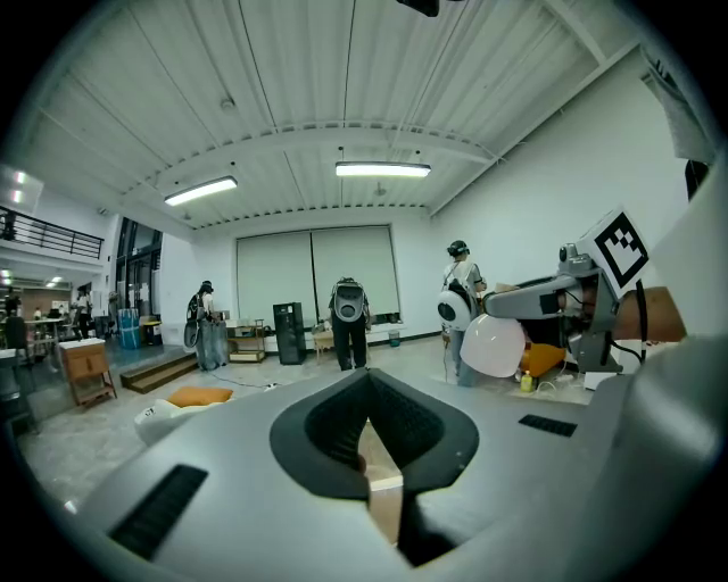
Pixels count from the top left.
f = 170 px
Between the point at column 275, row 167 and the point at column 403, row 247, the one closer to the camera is the point at column 275, row 167.
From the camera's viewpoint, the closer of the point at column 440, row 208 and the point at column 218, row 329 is the point at column 218, row 329.
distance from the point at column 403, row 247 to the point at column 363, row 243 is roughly 0.89 metres
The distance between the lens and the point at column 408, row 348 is 3.08 metres.
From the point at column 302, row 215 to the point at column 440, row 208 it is 3.01 metres.
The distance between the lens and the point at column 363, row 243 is 3.75 metres.
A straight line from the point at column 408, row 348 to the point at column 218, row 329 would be 3.61 metres long.
